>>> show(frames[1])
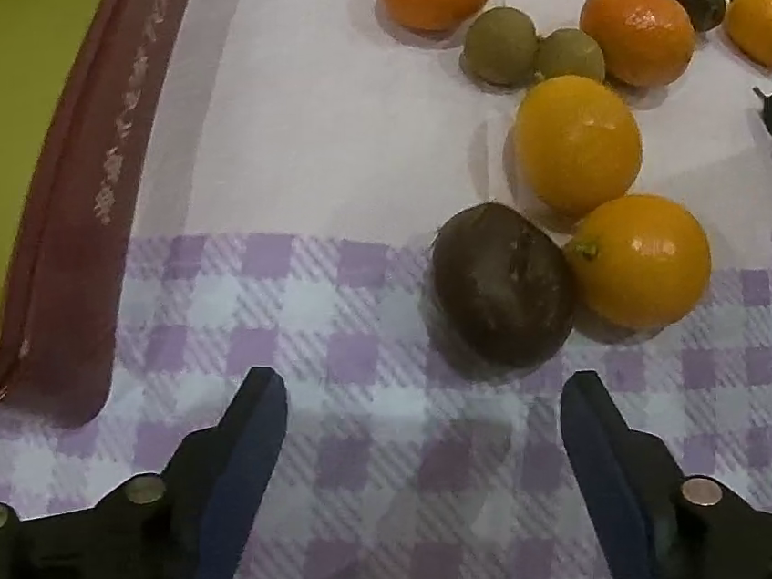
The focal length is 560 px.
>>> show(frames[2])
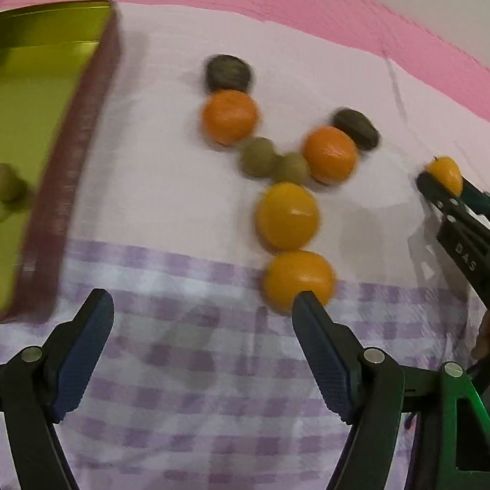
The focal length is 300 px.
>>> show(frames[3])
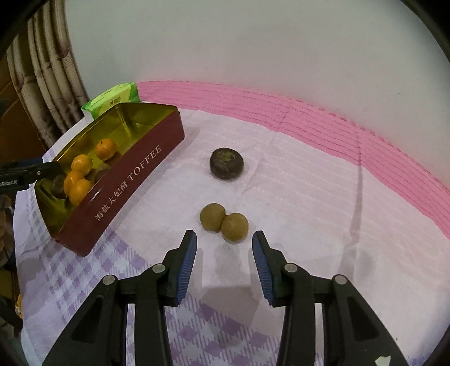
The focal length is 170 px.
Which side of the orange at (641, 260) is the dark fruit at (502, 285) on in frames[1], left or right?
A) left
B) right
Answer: A
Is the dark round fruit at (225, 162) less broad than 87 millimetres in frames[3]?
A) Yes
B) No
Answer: A
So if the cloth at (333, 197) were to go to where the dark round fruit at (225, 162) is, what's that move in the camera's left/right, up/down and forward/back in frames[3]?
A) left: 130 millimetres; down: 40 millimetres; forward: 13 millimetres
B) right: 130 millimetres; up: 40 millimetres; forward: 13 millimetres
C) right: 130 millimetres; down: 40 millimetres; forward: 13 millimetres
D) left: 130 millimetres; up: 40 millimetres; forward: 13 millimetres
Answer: D
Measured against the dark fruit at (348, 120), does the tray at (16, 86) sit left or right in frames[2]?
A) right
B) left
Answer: B
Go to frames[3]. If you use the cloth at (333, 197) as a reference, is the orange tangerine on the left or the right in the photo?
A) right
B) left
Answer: B
